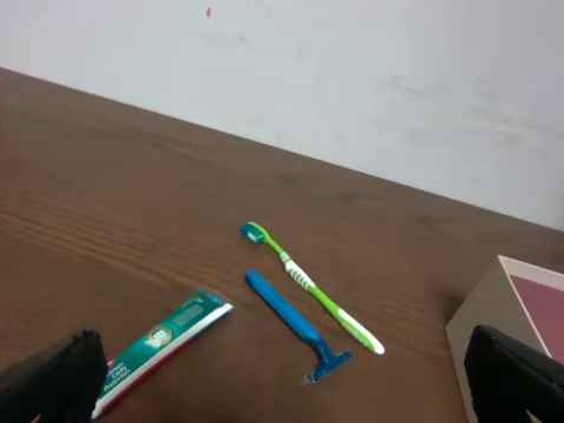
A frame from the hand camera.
Question: A sideways reach starts at the teal toothpaste tube seen at column 205, row 309 and ends at the long blue handle seen at column 301, row 327. Which image direction is that, left or right?
Answer: right

Question: To help someone find the long blue handle seen at column 301, row 327, should I tell them to look right of the teal toothpaste tube seen at column 205, row 309 in the image?
Answer: yes

Question: If the screen darkens row by row starting at the bottom, which of the teal toothpaste tube seen at column 205, row 309 or the toothbrush seen at column 252, row 229 goes dark first?
Answer: the teal toothpaste tube

